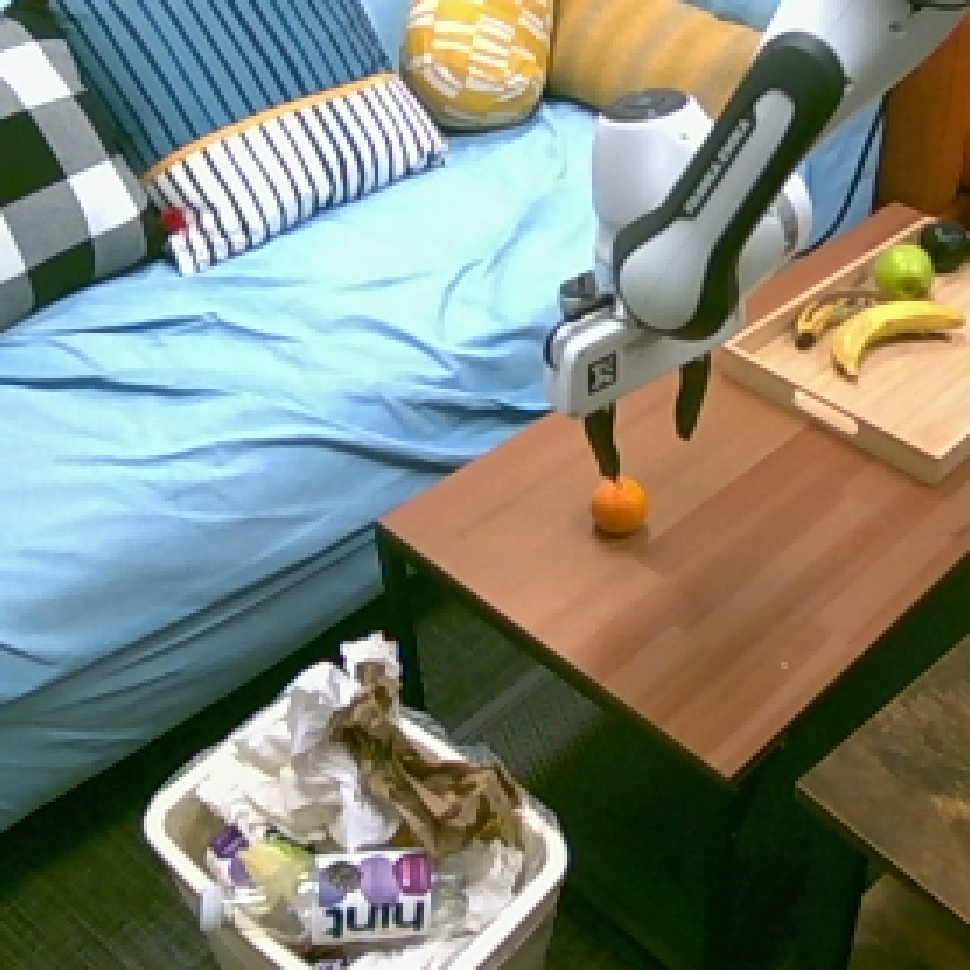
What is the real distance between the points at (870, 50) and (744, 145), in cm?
10.0
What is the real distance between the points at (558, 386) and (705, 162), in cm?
28.4
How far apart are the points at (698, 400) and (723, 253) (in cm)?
32.8
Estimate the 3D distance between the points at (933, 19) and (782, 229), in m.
0.214
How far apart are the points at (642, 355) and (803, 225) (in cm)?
19.4
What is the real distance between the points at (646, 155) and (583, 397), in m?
0.213
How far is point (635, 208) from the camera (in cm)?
106.7
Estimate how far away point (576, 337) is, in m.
1.115
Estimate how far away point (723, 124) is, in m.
0.909
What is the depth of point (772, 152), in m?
0.898
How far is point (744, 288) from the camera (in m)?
0.993
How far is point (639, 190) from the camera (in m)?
1.059
